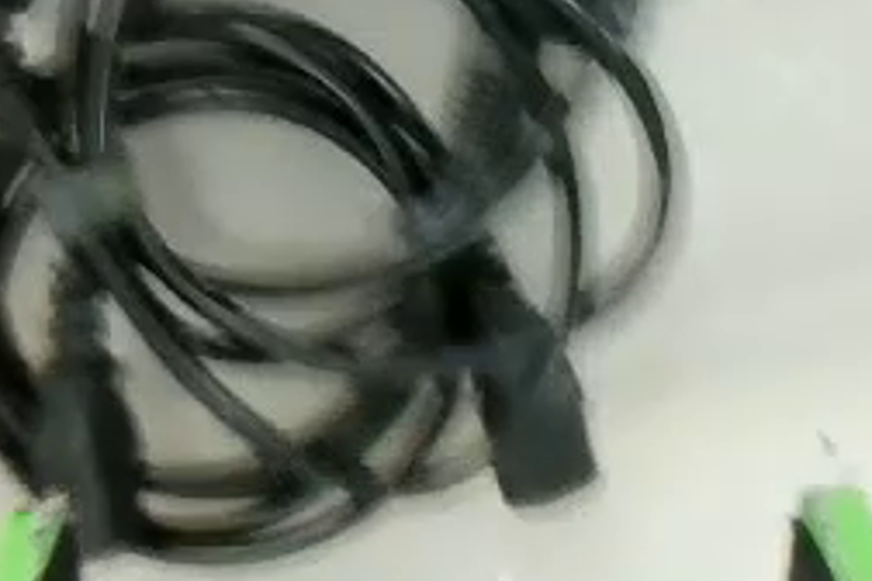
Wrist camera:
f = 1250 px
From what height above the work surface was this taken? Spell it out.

thirty centimetres

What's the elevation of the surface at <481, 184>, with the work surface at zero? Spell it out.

four centimetres

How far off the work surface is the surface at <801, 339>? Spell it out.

zero centimetres

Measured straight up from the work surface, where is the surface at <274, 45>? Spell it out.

three centimetres

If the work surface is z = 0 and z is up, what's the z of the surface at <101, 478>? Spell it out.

six centimetres

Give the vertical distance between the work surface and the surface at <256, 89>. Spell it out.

three centimetres

